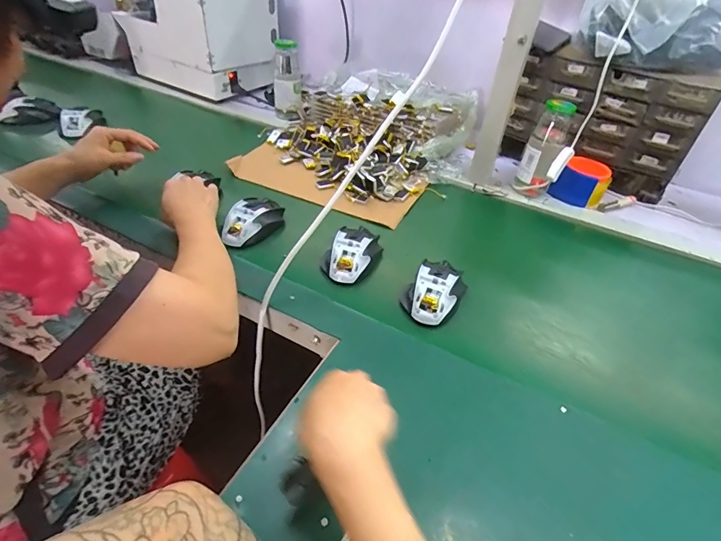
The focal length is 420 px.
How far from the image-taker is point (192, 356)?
1.389 ft

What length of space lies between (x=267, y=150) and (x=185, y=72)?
35.8 centimetres

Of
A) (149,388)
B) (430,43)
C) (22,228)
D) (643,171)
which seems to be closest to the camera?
(22,228)

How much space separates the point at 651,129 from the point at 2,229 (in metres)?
0.898

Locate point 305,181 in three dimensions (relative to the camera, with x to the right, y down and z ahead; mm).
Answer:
(-102, -164, 770)

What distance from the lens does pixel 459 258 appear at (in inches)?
32.98

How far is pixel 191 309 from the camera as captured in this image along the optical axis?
40.1 cm

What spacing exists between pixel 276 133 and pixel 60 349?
0.639 meters

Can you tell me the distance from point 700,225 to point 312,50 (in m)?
0.967

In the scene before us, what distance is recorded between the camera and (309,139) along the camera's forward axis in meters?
0.846

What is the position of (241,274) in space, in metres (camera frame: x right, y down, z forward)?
(-0.171, 0.006, 0.600)

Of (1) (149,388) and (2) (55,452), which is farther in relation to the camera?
(1) (149,388)

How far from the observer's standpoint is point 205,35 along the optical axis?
0.879m

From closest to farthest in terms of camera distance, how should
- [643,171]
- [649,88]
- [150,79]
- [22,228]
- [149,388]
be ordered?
[22,228]
[149,388]
[649,88]
[643,171]
[150,79]

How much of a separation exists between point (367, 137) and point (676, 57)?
519 mm

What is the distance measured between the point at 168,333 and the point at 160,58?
86.7cm

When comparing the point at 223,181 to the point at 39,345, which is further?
the point at 223,181

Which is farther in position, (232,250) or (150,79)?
(150,79)

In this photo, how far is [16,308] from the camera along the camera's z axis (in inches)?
12.79

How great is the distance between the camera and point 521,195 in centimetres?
78.8

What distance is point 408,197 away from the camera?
74.5 centimetres

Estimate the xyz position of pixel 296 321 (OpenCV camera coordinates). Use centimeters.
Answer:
(-8.3, 6.6, 53.6)

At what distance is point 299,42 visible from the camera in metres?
1.076
